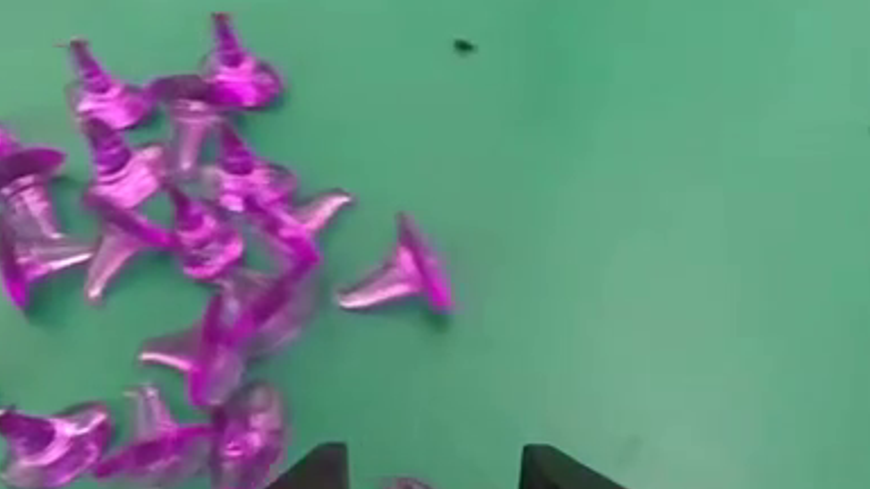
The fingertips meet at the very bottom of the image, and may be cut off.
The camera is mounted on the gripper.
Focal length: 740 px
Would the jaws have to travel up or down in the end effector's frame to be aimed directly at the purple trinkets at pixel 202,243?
Go up.
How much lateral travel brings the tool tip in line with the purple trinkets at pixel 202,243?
From here, 1.9 inches to the left.
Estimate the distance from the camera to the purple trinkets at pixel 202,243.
Depth: 6.5 inches.
